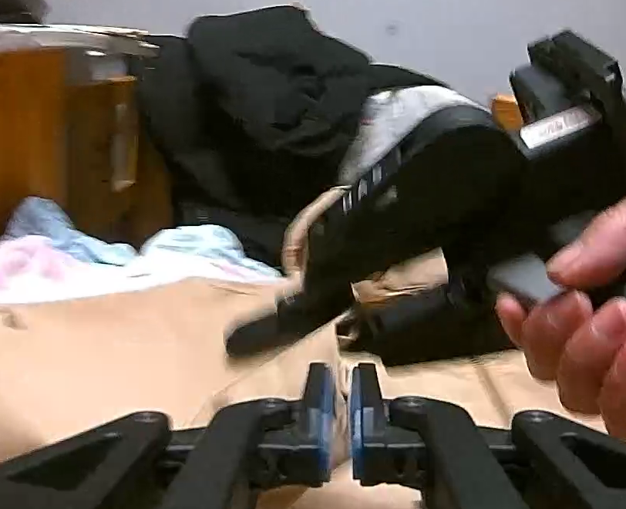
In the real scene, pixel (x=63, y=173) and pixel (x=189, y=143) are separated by 262 millimetres, point to point.
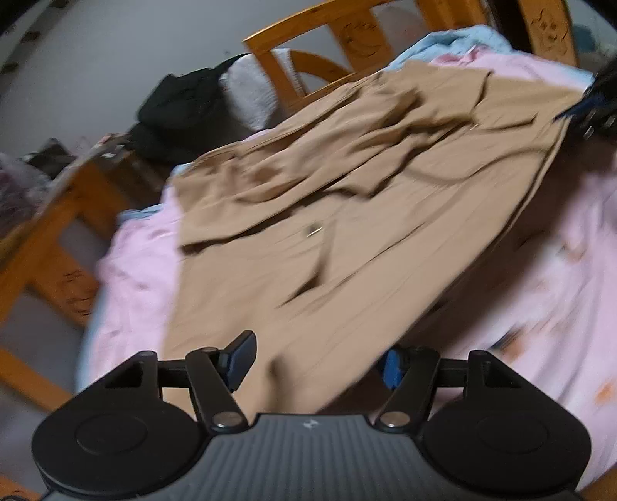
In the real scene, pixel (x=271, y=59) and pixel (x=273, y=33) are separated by 66 millimetres, point to point.
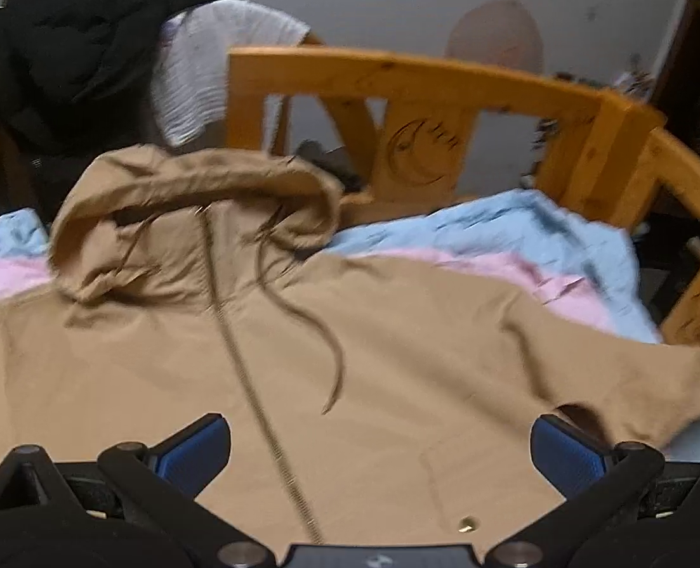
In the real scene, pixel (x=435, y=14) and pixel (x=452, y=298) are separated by 1678 millimetres, point to point.
